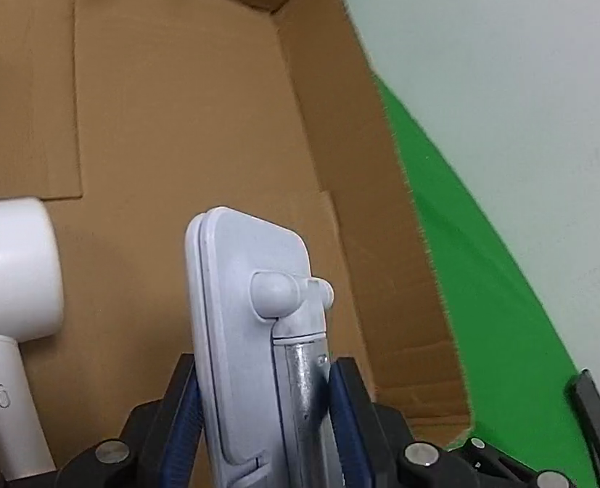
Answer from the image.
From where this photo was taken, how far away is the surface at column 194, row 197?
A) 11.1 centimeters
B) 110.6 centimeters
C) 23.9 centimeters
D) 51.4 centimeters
C
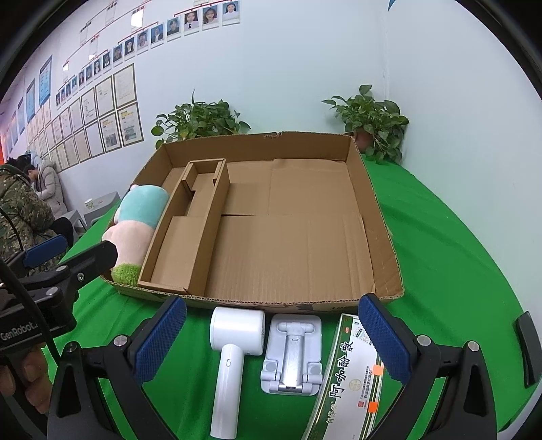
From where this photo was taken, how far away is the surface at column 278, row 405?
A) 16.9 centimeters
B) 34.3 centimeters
A
